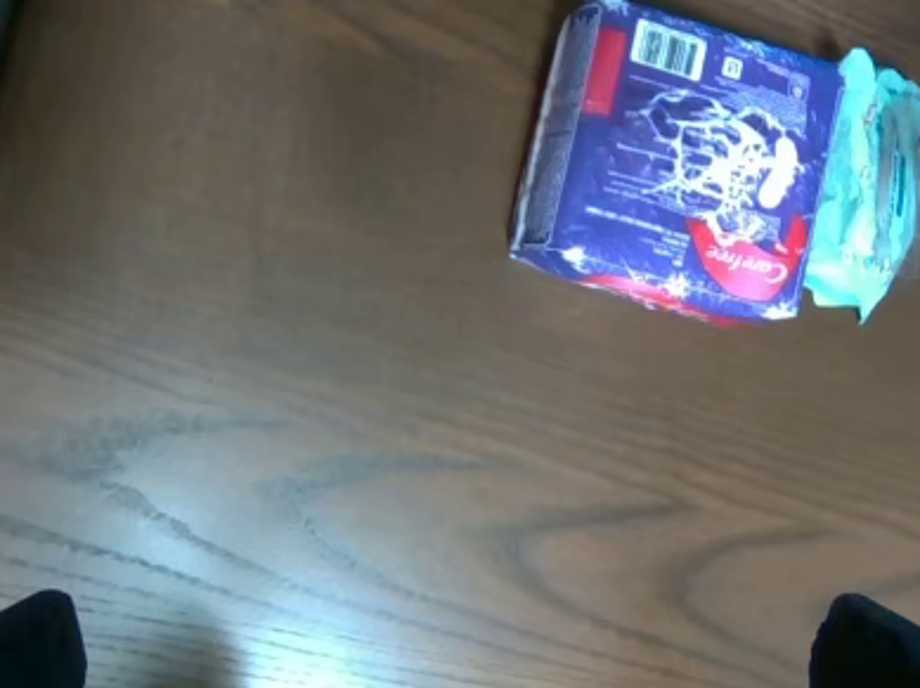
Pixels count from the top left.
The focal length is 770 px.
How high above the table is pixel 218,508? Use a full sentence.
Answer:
Relative to the table, the height of pixel 218,508 is 0.0 inches.
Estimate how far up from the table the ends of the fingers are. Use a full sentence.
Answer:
The tool tip's height over the table is 11.0 inches.
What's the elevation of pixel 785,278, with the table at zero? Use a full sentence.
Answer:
Measured up from the table, pixel 785,278 is at 2.2 inches.
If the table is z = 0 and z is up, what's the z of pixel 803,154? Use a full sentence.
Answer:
Measured up from the table, pixel 803,154 is at 2.3 inches.
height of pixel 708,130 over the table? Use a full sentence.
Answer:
Measured up from the table, pixel 708,130 is at 2.4 inches.
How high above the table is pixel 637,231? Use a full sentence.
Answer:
Pixel 637,231 is 2.2 inches above the table.
